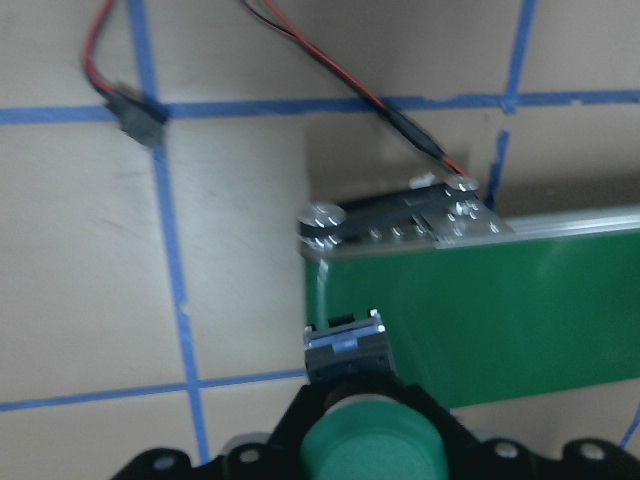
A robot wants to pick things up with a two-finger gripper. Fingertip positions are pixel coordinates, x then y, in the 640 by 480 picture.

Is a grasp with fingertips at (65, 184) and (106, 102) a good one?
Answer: No

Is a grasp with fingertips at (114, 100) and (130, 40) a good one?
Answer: No

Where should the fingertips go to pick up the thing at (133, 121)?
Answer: [[116, 140], [153, 88]]

